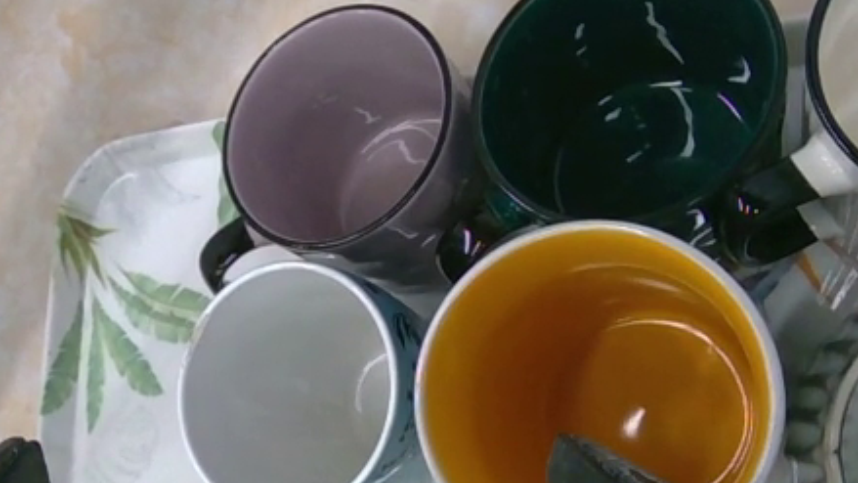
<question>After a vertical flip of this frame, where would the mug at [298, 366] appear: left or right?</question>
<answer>Left</answer>
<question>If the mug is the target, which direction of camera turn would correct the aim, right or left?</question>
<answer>Left</answer>
